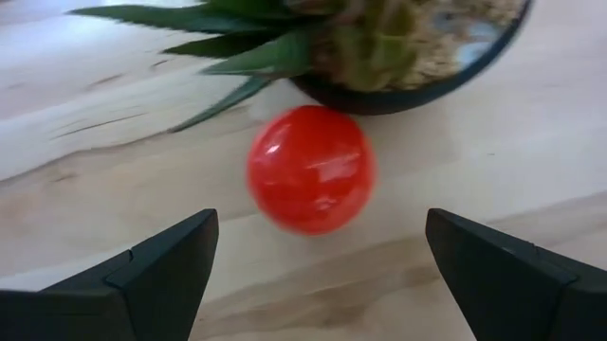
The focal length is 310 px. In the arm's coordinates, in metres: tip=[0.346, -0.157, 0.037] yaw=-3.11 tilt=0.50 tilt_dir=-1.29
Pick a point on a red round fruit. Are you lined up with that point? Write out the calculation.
Red round fruit: at (310, 170)
Spot straight below the gripper: (333, 221)
Offset right in the image: about -0.008 m
Offset up in the image: about 0.019 m
Image right, in the arm's axes = (cos(yaw), sin(yaw)) = (cos(-3.11), sin(-3.11)) = (-1.000, -0.032)
Image up, in the arm's axes = (-sin(yaw), cos(yaw)) = (0.032, -1.000)
Move = offset right * image right + offset up * image up = -0.008 * (-1.000, -0.032) + 0.019 * (0.032, -1.000) = (0.009, -0.019) m
New position = tip + move = (0.346, -0.157) + (0.009, -0.019) = (0.355, -0.176) m
Distance to move = sqrt(0.009^2 + (-0.019)^2) = 0.021 m
Lined up (within 0.02 m)? 0.021 >= 0.02, so no
